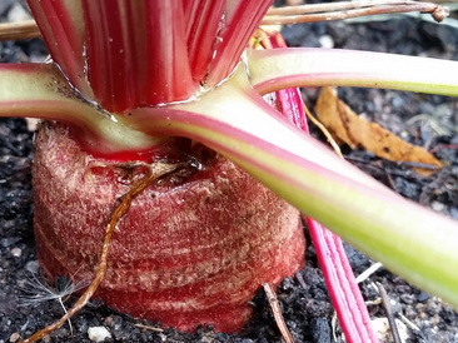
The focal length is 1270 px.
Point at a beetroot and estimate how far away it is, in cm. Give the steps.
Position in the image: (164, 233)
Edges: (34, 198), (294, 271)
Size in pixels = sqrt((294 - 34)^2 + (271 - 198)^2) = 270 px
Actual size: about 6.1 cm
Distance = focal length * actual size / size in pixels = 1270 * 6.1 / 270 = 28.7 cm
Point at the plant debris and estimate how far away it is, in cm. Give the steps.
Position in the image: (367, 133)
Edges: (315, 104), (439, 167)
Size in pixels = sqrt((439 - 315)^2 + (167 - 104)^2) = 139 px
Actual size: about 4.1 cm
Distance = focal length * actual size / size in pixels = 1270 * 4.1 / 139 = 37.5 cm
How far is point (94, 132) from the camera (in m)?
0.280
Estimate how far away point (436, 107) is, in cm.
41.0
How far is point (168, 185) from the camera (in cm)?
28.0
